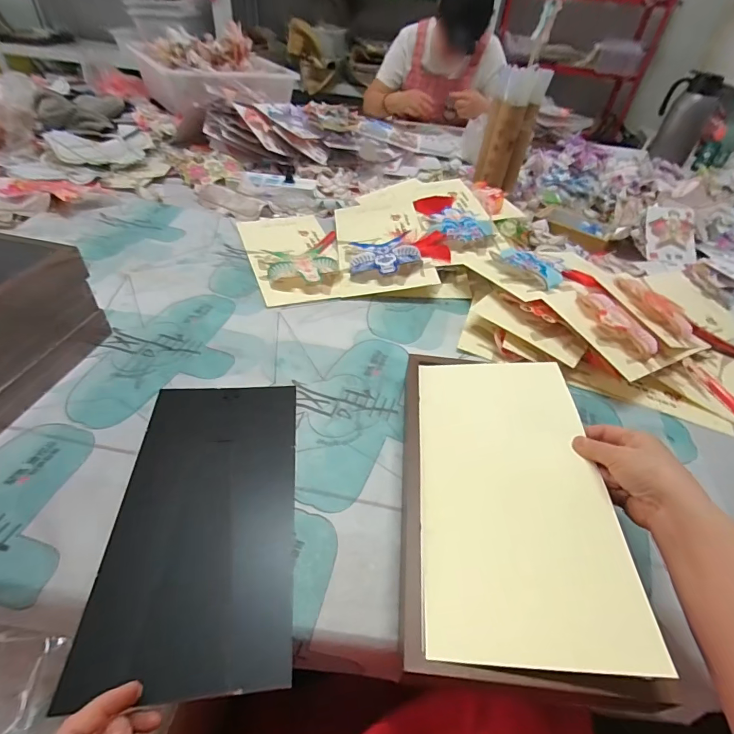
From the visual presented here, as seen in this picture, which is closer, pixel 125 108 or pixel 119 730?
pixel 119 730

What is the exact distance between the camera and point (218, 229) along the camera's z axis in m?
0.875

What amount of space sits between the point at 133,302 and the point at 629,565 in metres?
0.736

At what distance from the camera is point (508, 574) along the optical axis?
0.348m

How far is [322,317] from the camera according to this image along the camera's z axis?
67.0 centimetres

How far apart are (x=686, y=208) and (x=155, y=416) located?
122.3 cm

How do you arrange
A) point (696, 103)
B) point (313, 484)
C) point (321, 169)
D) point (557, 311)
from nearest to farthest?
point (313, 484)
point (557, 311)
point (321, 169)
point (696, 103)

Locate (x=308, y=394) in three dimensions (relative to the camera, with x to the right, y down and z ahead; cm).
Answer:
(-7.7, 3.6, 54.2)

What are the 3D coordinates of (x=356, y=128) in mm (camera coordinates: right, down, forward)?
(-31, -738, 1268)

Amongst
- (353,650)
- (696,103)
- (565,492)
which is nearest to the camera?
(353,650)

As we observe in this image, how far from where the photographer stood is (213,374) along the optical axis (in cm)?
55.7

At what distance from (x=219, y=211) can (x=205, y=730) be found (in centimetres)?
90.9

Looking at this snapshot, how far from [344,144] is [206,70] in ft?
1.959

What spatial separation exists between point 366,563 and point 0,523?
35.7 centimetres

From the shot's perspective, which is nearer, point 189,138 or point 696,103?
point 189,138

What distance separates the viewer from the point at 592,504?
14.85 inches

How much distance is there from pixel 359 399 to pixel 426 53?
67.41 inches

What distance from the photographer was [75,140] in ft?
3.556

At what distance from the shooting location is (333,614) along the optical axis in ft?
1.176

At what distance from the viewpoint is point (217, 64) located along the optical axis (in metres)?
1.403

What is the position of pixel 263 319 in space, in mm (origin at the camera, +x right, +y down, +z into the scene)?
(-165, -76, 651)

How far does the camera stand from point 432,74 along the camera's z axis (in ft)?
5.470

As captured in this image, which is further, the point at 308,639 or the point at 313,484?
the point at 313,484
